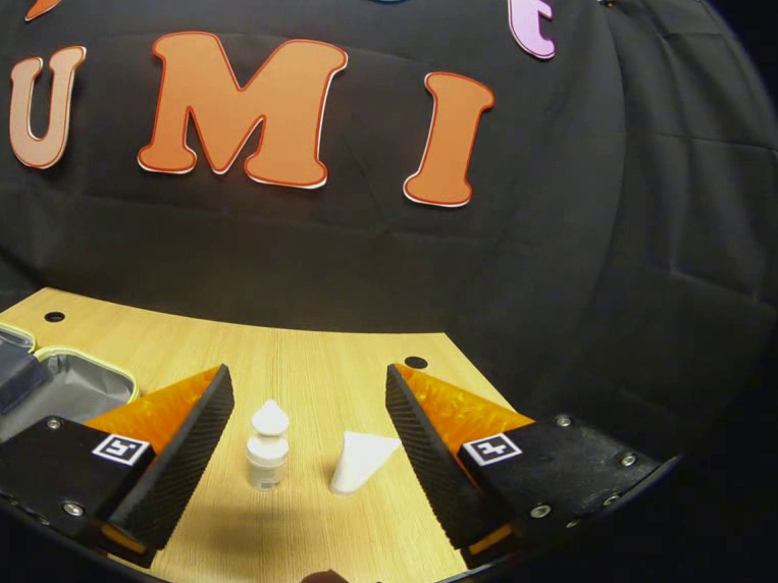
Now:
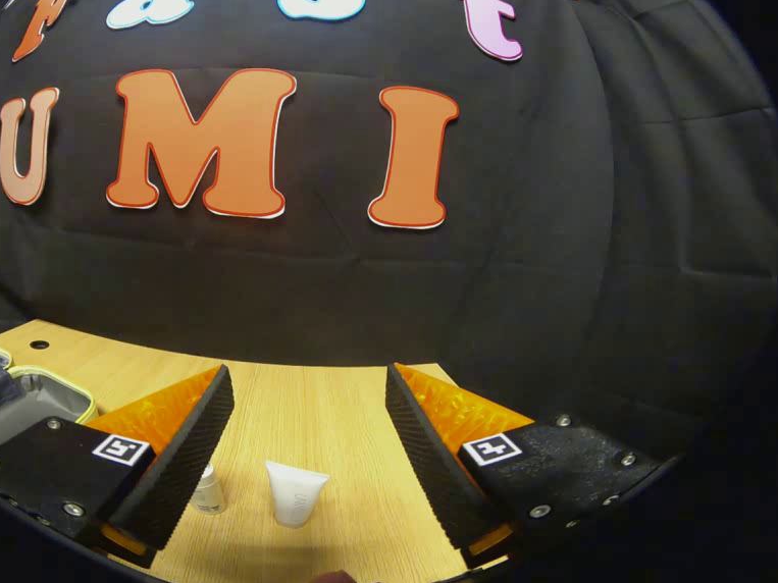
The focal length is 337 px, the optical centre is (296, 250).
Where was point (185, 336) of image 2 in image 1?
[212, 302]
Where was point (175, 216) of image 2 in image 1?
[213, 182]
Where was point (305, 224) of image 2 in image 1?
[343, 196]
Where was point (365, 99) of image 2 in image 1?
[411, 81]
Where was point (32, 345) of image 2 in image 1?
[46, 317]
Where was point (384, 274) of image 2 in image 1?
[411, 248]
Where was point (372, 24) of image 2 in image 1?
[421, 9]
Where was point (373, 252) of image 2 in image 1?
[403, 225]
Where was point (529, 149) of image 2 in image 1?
[551, 142]
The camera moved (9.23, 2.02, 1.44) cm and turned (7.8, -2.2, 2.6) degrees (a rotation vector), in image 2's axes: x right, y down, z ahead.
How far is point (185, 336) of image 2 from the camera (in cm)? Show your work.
Same point in image 1: (212, 302)
Lens distortion: too large to triangulate
Depth by eye ≈ 68.4 cm
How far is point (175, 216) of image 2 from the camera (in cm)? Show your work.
Same point in image 1: (213, 182)
Lens distortion: too large to triangulate
Depth by eye ≈ 61.1 cm
